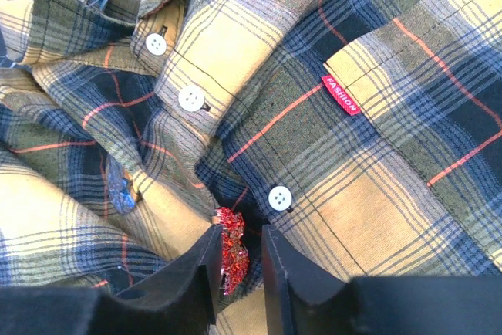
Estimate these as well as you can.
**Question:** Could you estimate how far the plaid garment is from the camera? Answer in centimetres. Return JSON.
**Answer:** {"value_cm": 15.1}

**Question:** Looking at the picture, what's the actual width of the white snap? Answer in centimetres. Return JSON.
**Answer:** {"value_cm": 1.2}

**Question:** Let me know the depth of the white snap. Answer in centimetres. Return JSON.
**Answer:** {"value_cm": 16.7}

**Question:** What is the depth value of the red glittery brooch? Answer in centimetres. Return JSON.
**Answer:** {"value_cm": 17.6}

